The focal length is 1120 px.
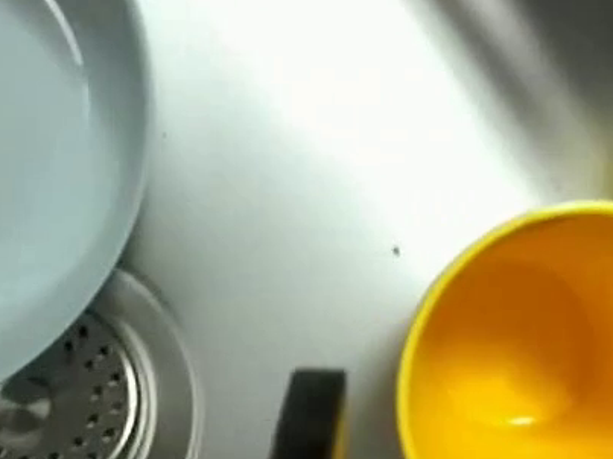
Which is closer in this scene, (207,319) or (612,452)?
(612,452)

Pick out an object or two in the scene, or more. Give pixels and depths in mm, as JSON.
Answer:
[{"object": "drain", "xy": [40, 417], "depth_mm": 372}, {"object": "cup", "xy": [589, 394], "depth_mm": 360}]

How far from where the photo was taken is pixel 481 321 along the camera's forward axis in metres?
0.364

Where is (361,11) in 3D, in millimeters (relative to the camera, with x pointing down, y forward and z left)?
(-71, 370, -18)

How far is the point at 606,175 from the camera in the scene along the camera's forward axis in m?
0.365

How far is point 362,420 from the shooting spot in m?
0.371

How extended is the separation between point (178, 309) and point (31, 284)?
0.153 feet

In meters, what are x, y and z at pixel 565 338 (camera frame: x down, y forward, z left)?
(0.036, 0.364, -0.086)

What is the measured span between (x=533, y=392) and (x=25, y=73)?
19.4cm

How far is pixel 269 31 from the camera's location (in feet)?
1.215

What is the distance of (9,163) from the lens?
0.368 m

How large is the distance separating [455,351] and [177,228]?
0.100 meters

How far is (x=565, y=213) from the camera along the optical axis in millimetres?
277

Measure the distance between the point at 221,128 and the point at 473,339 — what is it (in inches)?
4.24

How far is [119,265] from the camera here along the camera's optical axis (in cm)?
37.2

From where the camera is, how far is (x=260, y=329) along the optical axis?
0.371 m

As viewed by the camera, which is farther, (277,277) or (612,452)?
(277,277)
